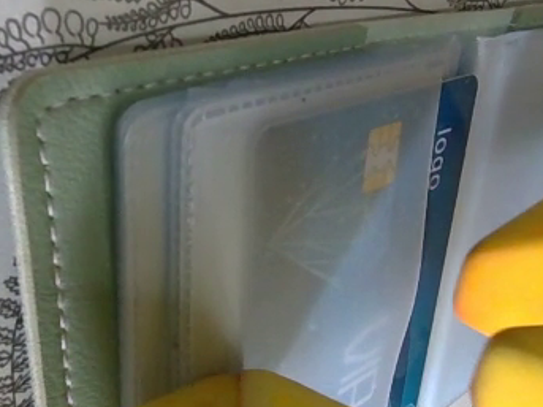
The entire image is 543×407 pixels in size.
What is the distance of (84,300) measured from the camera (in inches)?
2.97

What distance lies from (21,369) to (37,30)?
43mm

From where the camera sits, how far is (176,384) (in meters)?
0.087

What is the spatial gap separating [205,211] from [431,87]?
1.96 inches

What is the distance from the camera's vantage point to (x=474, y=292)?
0.389 feet

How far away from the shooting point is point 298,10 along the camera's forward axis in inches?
3.49

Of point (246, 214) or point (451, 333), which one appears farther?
point (451, 333)

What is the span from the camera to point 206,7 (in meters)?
0.078

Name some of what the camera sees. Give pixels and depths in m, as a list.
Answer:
- blue credit card (439, 241): 0.126 m

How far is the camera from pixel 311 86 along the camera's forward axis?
0.086 metres

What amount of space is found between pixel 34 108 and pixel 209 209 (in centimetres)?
2.5

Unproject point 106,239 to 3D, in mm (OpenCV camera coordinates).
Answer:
(-20, 4, 75)

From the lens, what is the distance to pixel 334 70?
0.090 m

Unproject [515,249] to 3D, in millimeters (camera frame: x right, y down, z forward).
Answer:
(43, 8, 113)

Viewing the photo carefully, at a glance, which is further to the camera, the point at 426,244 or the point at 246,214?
the point at 426,244

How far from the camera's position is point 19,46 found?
63 mm

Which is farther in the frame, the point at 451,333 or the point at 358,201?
the point at 451,333

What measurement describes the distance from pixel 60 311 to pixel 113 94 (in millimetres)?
27
